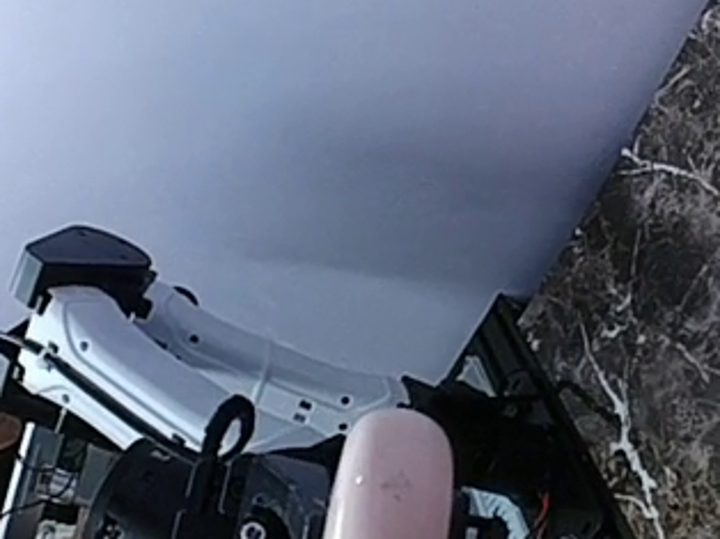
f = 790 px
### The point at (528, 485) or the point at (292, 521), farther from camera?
the point at (528, 485)

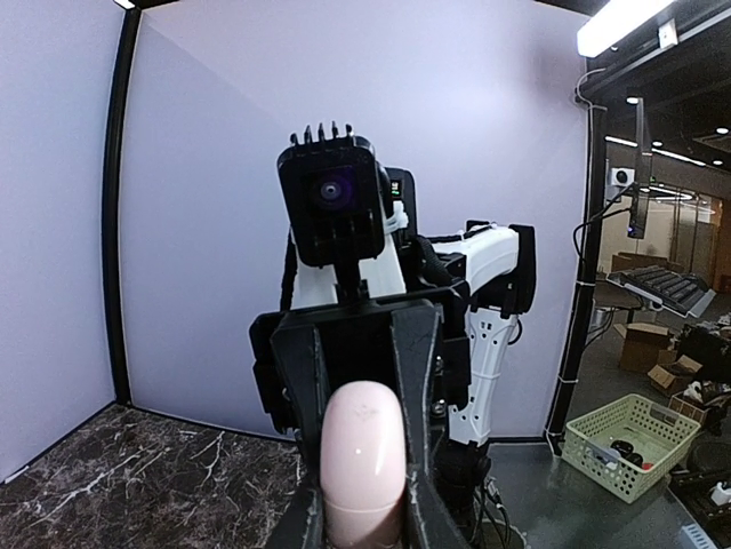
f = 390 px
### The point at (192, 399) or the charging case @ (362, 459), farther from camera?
the point at (192, 399)

